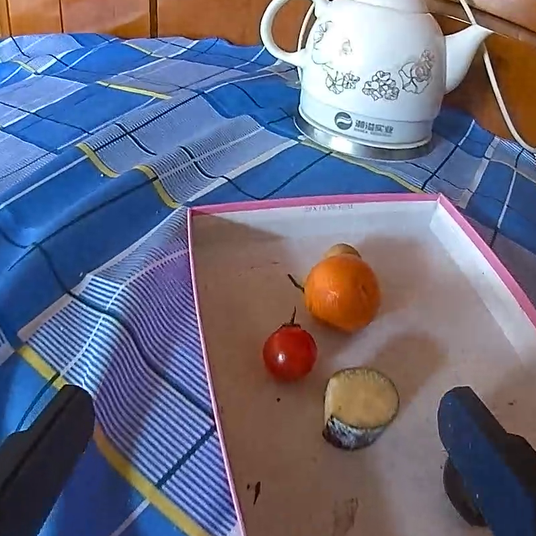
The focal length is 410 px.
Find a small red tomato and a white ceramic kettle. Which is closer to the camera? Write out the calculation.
Small red tomato: at (288, 351), depth ≈ 18.7 cm
White ceramic kettle: at (378, 66), depth ≈ 32.5 cm
Comparison: 18.7 < 32.5
Answer: small red tomato
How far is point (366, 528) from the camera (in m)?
0.146
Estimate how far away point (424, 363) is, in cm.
21.0
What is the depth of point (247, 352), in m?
0.210
